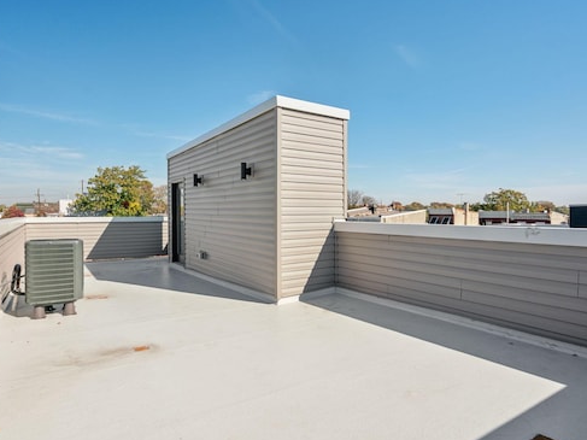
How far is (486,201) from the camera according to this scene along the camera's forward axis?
4231cm

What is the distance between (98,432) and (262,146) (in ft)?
12.3

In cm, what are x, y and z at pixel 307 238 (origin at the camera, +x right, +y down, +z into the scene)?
(19, 26, 481)

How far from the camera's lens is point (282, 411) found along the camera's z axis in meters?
1.96

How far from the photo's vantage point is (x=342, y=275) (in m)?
5.09

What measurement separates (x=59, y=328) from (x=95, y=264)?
5.15 metres

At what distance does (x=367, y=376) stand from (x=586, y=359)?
5.99ft

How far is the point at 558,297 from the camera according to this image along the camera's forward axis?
124 inches

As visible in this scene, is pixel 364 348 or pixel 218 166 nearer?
pixel 364 348

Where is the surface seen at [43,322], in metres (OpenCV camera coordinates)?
(-2.80, 1.15, 3.57)

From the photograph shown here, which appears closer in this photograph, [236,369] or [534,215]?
[236,369]

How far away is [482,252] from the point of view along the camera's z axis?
11.9 feet

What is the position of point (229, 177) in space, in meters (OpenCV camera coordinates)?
(-1.08, -0.70, 5.54)

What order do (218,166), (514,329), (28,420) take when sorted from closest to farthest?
(28,420) → (514,329) → (218,166)

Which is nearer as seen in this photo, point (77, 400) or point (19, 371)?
point (77, 400)

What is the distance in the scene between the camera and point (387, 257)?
449cm

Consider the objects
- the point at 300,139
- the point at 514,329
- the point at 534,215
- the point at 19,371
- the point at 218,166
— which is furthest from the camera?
the point at 534,215

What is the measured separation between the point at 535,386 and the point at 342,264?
290 cm

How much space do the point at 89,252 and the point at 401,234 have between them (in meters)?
8.13

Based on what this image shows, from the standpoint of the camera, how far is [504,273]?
348 centimetres

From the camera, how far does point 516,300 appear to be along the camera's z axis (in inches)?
134

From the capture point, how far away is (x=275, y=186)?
14.7 feet

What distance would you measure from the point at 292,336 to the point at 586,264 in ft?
8.53
